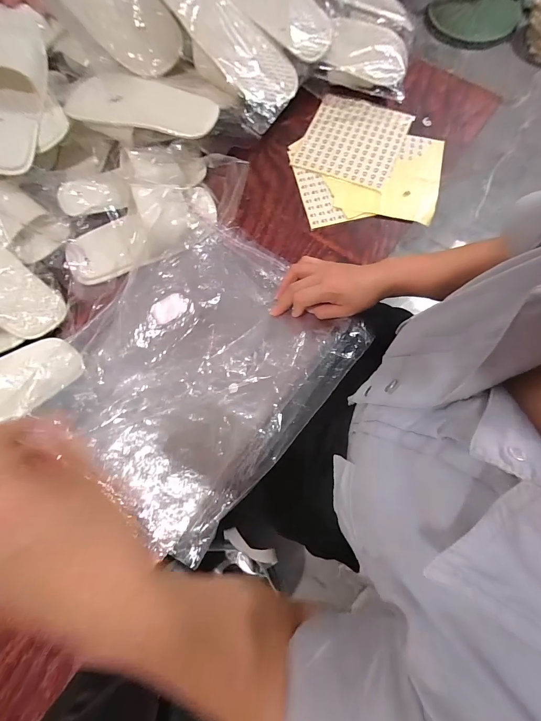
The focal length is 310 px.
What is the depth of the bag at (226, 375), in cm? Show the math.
Opposite edges: (281, 260), (108, 482)
Physical size parallel to the image plane ≈ 38.2 cm
Size in the image = sqrt((281 - 108)^2 + (482 - 260)^2) = 281 px
Depth = focal length * physical size / size in the image = 310 * 38.2 / 281 = 42.1 cm
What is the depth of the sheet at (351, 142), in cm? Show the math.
Opposite edges: (292, 144), (390, 173)
Physical size parallel to the image plane ≈ 17.5 cm
Size in the image = sqrt((390 - 292)^2 + (173 - 144)^2) = 102 px
Depth = focal length * physical size / size in the image = 310 * 17.5 / 102 = 53.2 cm
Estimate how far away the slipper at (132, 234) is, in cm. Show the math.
Opposite edges: (66, 262), (211, 193)
Physical size parallel to the image plane ≈ 23.1 cm
Size in the image = sqrt((211 - 66)^2 + (262 - 193)^2) = 161 px
Depth = focal length * physical size / size in the image = 310 * 23.1 / 161 = 44.5 cm
